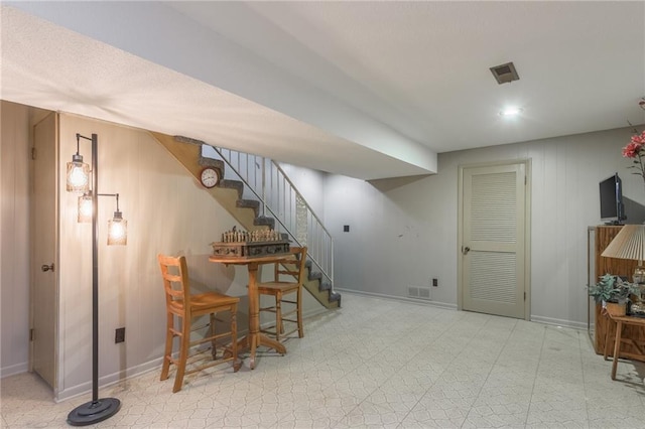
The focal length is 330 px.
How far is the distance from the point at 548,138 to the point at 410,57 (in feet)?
10.0

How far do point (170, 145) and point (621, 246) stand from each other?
373 centimetres

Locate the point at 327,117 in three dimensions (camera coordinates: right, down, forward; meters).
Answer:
(0.04, -0.83, 2.78)

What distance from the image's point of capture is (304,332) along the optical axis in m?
3.88

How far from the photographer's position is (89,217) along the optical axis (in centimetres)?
238

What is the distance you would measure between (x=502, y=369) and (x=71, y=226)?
147 inches

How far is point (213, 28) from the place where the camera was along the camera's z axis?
73.4 inches

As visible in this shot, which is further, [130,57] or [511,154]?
[511,154]

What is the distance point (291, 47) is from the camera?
6.79 ft

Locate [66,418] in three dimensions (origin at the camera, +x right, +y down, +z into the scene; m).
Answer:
(-1.71, 1.36, 2.17)

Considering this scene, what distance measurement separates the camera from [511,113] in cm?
327

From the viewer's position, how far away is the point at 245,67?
6.87 ft

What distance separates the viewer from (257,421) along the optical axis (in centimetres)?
212

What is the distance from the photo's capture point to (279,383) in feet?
8.63

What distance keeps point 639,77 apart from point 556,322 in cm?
297

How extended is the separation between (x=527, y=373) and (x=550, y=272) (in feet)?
6.18

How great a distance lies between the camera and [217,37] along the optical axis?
1922 millimetres

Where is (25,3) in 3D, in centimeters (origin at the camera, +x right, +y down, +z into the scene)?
(-111, -79, 121)

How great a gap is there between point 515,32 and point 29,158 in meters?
3.83

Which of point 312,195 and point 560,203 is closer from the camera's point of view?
point 560,203

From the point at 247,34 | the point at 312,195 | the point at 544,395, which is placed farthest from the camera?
the point at 312,195

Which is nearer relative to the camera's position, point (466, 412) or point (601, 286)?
point (466, 412)

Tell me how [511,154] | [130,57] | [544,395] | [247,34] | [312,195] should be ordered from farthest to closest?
[312,195] > [511,154] > [544,395] > [247,34] > [130,57]
